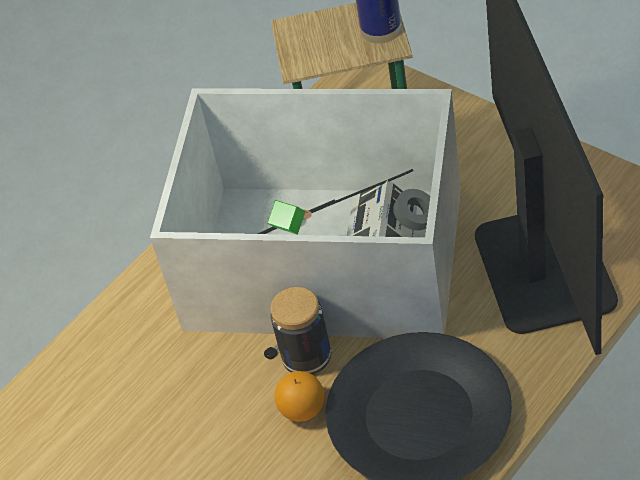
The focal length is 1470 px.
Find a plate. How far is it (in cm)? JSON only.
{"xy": [418, 408], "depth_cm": 208.8}
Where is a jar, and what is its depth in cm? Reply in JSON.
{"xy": [300, 330], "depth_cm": 207.2}
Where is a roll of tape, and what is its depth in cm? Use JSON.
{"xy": [407, 214], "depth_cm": 220.5}
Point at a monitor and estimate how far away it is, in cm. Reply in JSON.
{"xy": [542, 197], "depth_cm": 206.0}
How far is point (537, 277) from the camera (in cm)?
219.1
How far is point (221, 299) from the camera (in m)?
2.17
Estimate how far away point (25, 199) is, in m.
3.54
